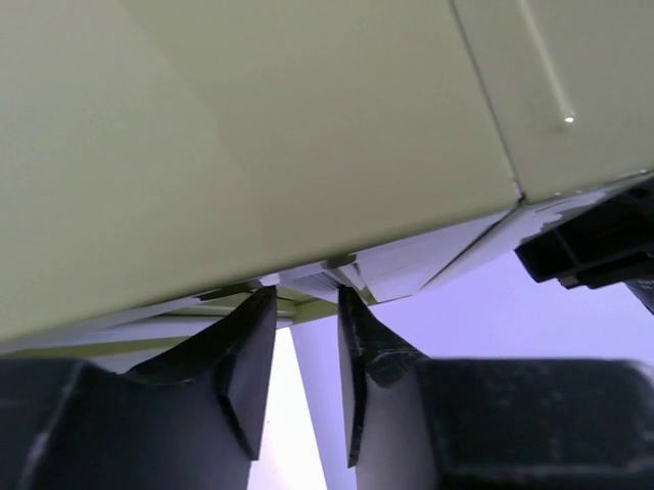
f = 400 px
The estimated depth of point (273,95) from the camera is 74 millimeters.
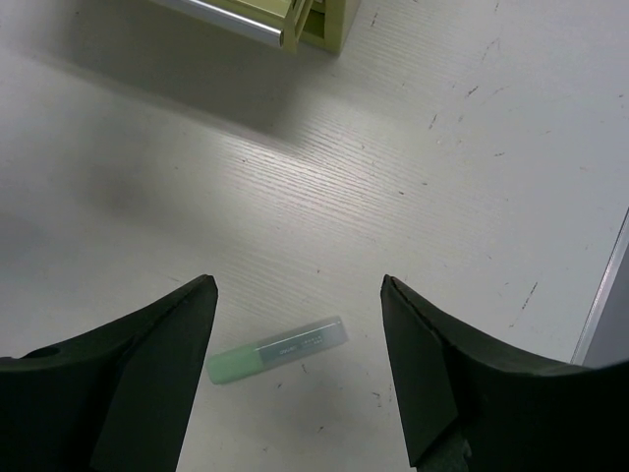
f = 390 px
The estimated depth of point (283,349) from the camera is 320 millimeters.
